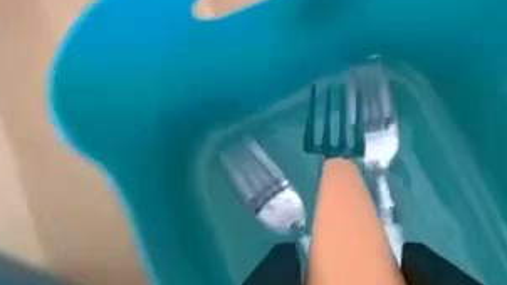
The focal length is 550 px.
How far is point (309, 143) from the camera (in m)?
0.30
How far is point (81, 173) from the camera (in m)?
0.31
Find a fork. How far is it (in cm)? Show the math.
Pixel: (271, 198)
Edge pixels: (252, 212), (290, 184)
Size in pixels = sqrt((290 - 252)^2 + (212 - 184)^2) = 47 px
True size ≈ 2.6 cm
Distance from the camera = focal length * true size / size in pixels = 550 * 2.6 / 47 = 30.4 cm
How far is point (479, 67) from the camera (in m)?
0.26
